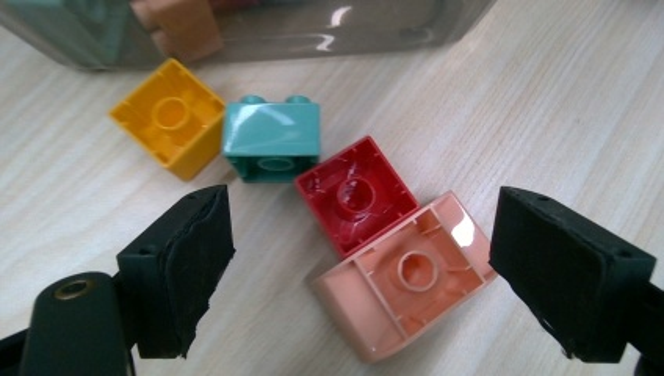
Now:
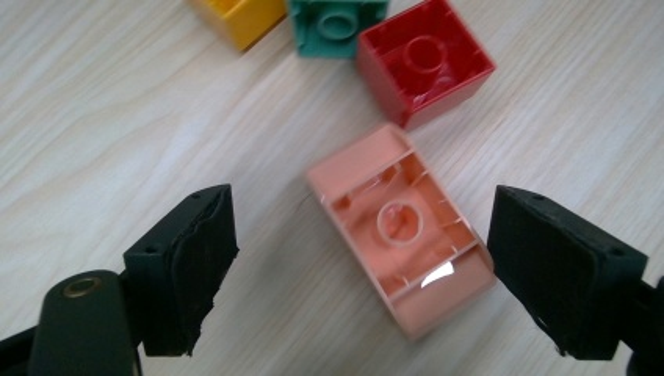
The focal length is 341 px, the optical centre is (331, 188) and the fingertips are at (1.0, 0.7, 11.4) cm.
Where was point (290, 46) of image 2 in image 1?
[235, 171]
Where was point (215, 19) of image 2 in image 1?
[156, 161]
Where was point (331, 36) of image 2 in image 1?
[270, 169]
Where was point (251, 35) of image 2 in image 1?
[194, 168]
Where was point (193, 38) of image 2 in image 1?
[140, 166]
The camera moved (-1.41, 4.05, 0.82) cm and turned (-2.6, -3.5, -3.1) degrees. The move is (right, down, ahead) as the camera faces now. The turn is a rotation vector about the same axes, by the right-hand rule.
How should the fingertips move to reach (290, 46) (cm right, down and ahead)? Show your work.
Same point in image 1: (235, 171)
Lens distortion: small
Corrected for the turn = (235, 171) rotated by (2.6, 3.5, 3.1) degrees = (258, 151)
Parallax in y = 151 - 46 = 105 px
Pixels from centre = 151 - 188 = -37 px
Depth = (focal length * move down - pixels from centre * move ahead) / parallax = (341 * 4.05 - (-37) * 0.82) / 105 = (1381.05 - (-30.34)) / 105 = 1411.39 / 105 = 13.4 cm
Right of the camera = (x - centre x) * depth / focal length = (290 - 331) * 13.4 / 341 = -1.6 cm
Down from the camera = (y - centre y) * depth / focal length = (46 - 188) * 13.4 / 341 = -5.6 cm
Offset = (right, down, depth) - fingertips = (-1.6, -5.6, 13.4) - (1.0, 0.7, 11.4) = (-2.6, -6.3, 2.0) cm
Would closing now pinch that exact spot? no
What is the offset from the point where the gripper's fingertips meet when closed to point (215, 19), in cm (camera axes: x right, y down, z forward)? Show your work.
Same point in image 1: (156, 161)
Lens distortion: small
Corrected for the turn = (156, 161) rotated by (2.6, 3.5, 3.1) degrees = (183, 138)
Parallax in y = 138 - 19 = 119 px
Pixels from centre = 138 - 188 = -50 px
Depth = (focal length * move down - pixels from centre * move ahead) / parallax = (341 * 4.05 - (-50) * 0.82) / 119 = (1381.05 - (-41)) / 119 = 1422.05 / 119 = 11.9 cm
Right of the camera = (x - centre x) * depth / focal length = (215 - 331) * 11.9 / 341 = -4.0 cm
Down from the camera = (y - centre y) * depth / focal length = (19 - 188) * 11.9 / 341 = -5.9 cm
Offset = (right, down, depth) - fingertips = (-4.0, -5.9, 11.9) - (1.0, 0.7, 11.4) = (-5.0, -6.6, 0.5) cm
Would closing now pinch that exact spot? no
